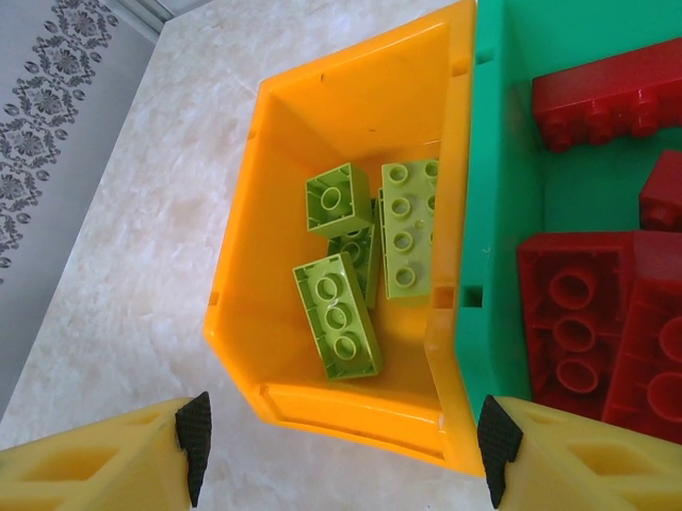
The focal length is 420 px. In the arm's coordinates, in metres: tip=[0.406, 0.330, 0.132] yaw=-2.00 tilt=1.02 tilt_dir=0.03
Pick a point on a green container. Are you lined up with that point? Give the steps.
Green container: pixel (496, 213)
Where the gripper would land if it went straight down: (453, 427)
Gap right in the image ≈ 0.031 m
Gap up in the image ≈ 0.060 m
Image right, in the arm's axes = (cos(yaw), sin(yaw)) = (cos(-2.00), sin(-2.00)) = (-0.416, -0.909)
Image up, in the arm's axes = (-sin(yaw), cos(yaw)) = (0.909, -0.416)
Move = gap right × image right + gap up × image up = 0.031 × (-0.416, -0.909) + 0.060 × (0.909, -0.416) = (0.042, -0.053) m
New position = tip + move = (0.406, 0.330) + (0.042, -0.053) = (0.448, 0.277) m
Length of the move = √(0.042² + (-0.053)²) = 0.068 m
Lined up (within 0.02 m)? 0.068 ≥ 0.02, so no
